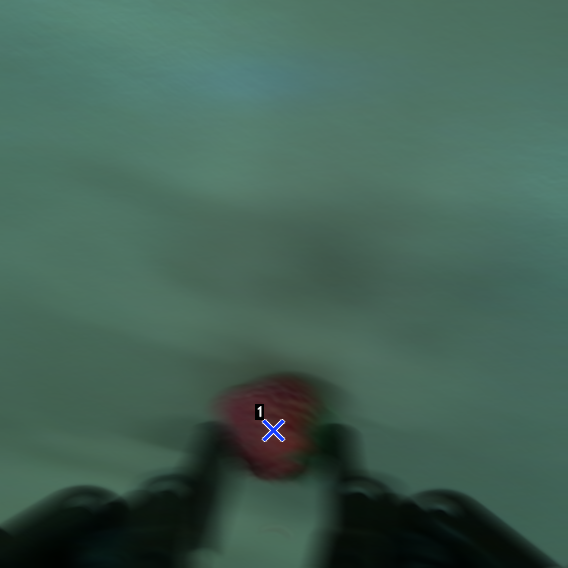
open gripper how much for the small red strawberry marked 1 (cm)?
3.2
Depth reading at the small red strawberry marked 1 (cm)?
13.6
